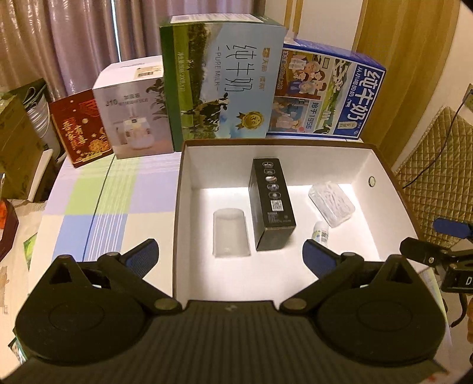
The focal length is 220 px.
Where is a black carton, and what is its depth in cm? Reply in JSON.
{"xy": [271, 209], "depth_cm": 29.3}
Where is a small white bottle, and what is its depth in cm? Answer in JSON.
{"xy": [321, 228], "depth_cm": 33.9}
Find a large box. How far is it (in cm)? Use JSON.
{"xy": [222, 60], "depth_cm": 32.1}
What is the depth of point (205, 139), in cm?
32.1
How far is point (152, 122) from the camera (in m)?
0.40
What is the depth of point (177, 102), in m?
0.37
